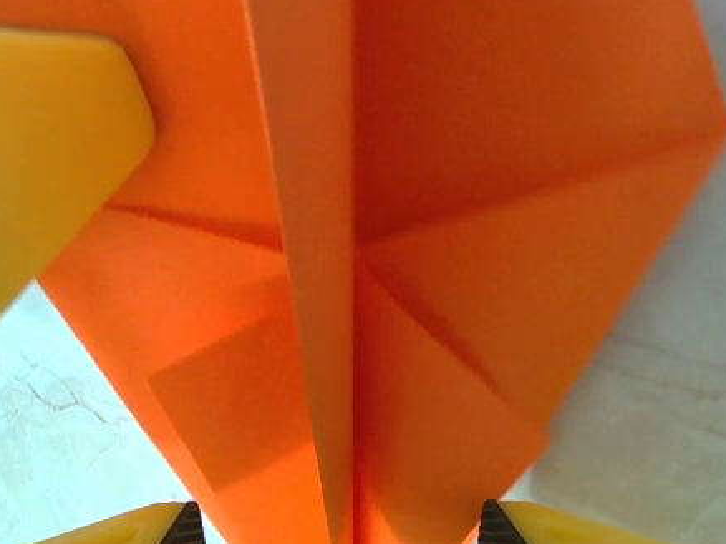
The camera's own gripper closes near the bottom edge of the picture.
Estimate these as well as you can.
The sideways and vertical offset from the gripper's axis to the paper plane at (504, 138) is 1in to the right and 2in up.
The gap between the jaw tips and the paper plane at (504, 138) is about 2in.
